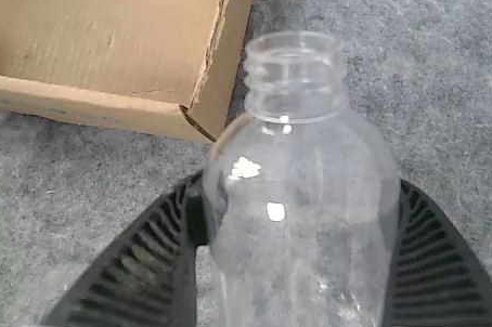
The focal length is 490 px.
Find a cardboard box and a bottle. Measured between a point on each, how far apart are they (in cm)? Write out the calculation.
Cardboard box: pixel (89, 15), depth: about 24.2 cm
Bottle: pixel (301, 175), depth: about 10.8 cm
Difference in the image plane: about 12.1 cm
Depth difference = 24.2 - 10.8 = 13.4 cm
Total distance = sqrt(difference in the image plane^2 + depth difference^2) = sqrt(12.1^2 + 13.4^2) = 18.1 cm
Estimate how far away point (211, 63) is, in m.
0.174
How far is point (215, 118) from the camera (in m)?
0.195
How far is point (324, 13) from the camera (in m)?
0.232
